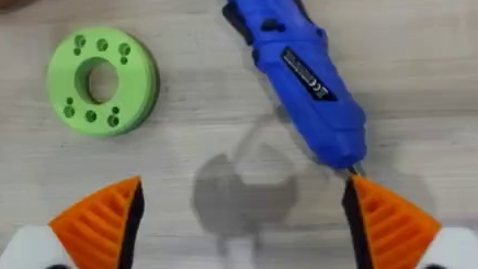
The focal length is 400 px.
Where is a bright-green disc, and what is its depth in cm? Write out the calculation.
Location: (95, 46)
Endpoints: (47, 81), (157, 81)
Span in pixels = 157 − 47 = 110 px
True span ≈ 9.1 cm
Depth = focal length × true span ÷ span in pixels = 400 × 9.1 ÷ 110 = 33.1 cm
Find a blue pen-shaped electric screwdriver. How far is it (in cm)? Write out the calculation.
Location: (264, 11)
Endpoints: (270, 81), (327, 44)
Span in pixels = √((327 − 270)² + (81 − 44)²) = 68 px
True span ≈ 4.8 cm
Depth = focal length × true span ÷ span in pixels = 400 × 4.8 ÷ 68 = 28.2 cm
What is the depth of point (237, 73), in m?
0.33
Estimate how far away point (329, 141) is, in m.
0.27
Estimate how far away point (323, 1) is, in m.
0.32
